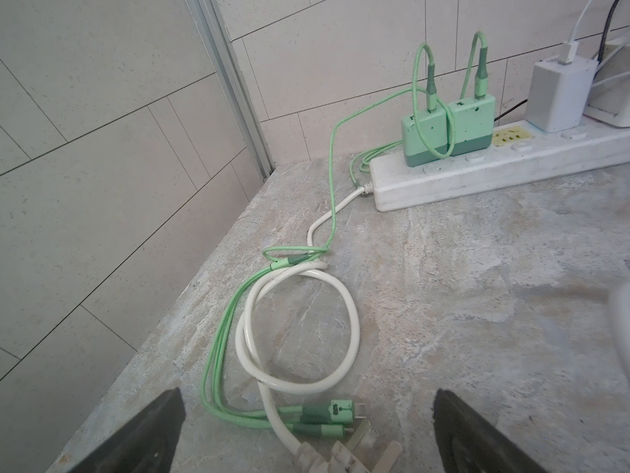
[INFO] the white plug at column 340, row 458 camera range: 0.122 meters
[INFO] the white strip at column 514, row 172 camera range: 0.269 meters
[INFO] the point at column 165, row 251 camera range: 0.362 meters
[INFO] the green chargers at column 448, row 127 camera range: 0.282 meters
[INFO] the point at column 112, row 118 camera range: 0.313 meters
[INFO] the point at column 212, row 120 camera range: 0.453 meters
